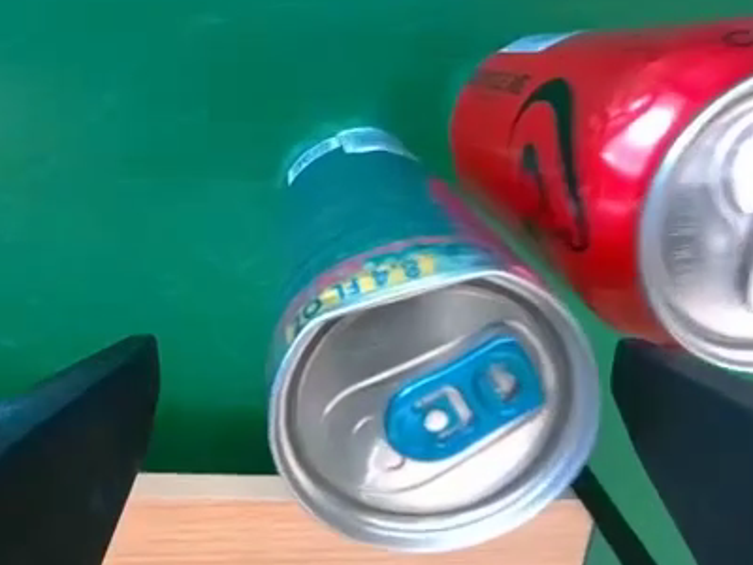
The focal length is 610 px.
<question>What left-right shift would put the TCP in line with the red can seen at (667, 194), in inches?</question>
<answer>1.8 in to the right</answer>
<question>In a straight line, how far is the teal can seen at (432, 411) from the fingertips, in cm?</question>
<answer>approximately 1.2 cm</answer>
